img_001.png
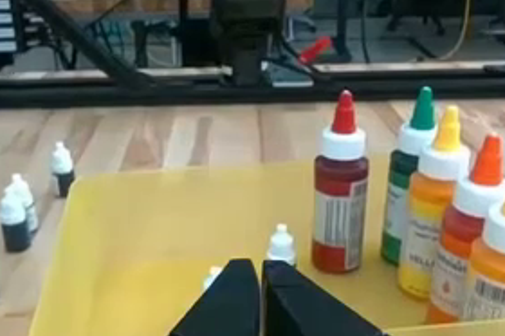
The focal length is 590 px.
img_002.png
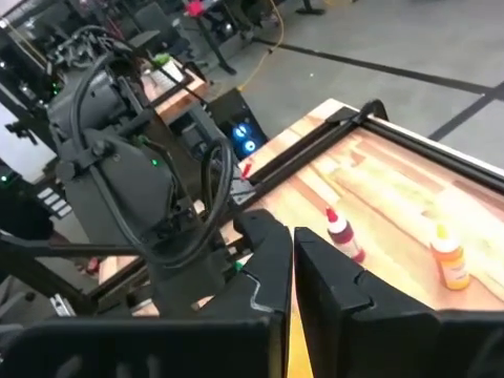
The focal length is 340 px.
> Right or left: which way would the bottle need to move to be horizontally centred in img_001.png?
left
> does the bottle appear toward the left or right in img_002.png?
right
